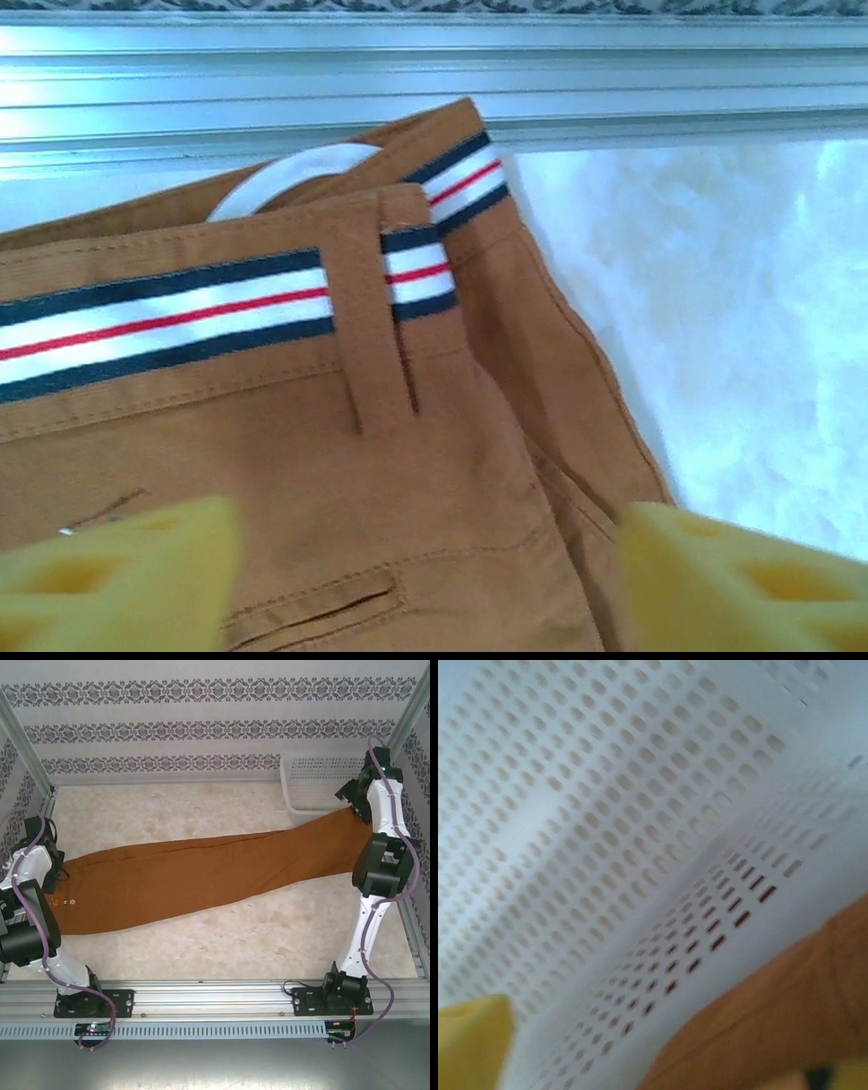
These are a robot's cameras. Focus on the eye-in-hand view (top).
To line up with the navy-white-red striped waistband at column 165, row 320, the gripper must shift left.
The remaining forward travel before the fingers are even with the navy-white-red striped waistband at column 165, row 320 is 5 centimeters.
